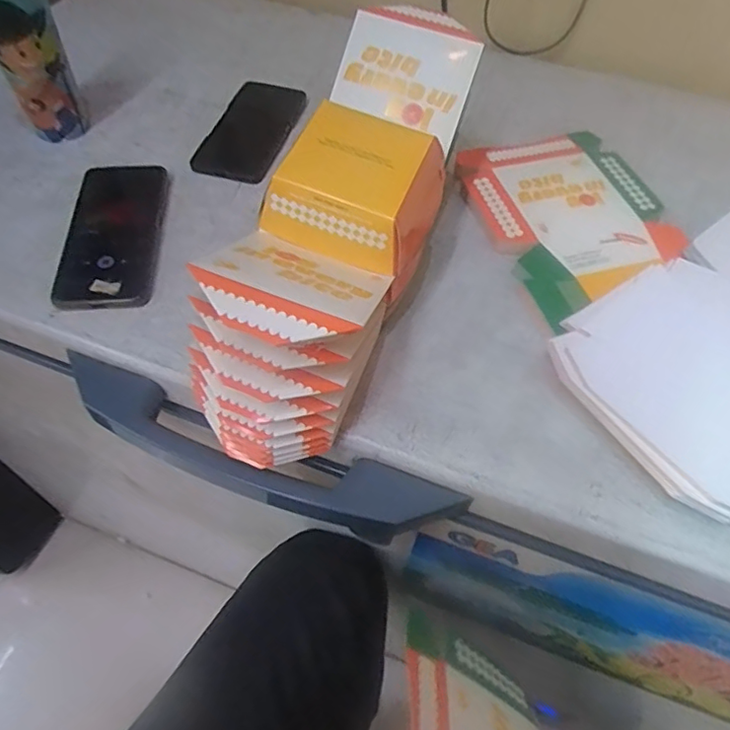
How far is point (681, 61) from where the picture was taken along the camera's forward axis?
28.15 inches

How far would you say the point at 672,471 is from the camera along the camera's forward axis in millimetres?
390

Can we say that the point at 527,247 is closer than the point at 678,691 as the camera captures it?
Yes

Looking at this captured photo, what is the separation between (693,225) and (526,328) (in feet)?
0.710

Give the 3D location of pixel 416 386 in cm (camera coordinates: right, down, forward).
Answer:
(4.0, 1.6, 44.4)

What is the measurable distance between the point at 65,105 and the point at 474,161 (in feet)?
1.362

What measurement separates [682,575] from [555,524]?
0.089 m

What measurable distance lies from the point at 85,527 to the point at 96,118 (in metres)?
0.863

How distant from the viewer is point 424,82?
17.92 inches

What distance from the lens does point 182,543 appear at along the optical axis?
3.895ft

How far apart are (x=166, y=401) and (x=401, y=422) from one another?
198 millimetres

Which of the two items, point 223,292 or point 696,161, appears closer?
point 223,292

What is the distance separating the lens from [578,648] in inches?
22.97

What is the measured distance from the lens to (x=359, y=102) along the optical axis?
18.30 inches

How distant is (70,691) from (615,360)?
1228 mm

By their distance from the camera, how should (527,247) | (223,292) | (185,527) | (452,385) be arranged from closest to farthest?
1. (223,292)
2. (452,385)
3. (527,247)
4. (185,527)

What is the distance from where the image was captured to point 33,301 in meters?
0.472

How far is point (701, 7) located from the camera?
0.669 meters

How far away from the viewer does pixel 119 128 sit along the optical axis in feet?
1.997

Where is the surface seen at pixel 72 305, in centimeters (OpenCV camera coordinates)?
(-24.6, -5.0, 47.4)

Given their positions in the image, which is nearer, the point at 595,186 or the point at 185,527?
the point at 595,186

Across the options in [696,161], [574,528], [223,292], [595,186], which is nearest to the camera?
[223,292]

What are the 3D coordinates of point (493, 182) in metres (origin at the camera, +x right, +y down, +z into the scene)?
(0.126, -0.179, 0.555)
